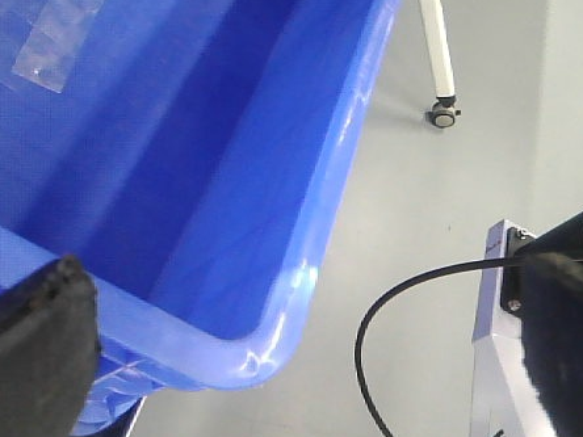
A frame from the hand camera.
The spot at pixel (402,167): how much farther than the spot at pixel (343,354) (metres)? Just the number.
0.27
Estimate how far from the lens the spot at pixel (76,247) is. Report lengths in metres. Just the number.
0.37
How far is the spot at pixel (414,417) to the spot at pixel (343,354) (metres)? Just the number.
0.18
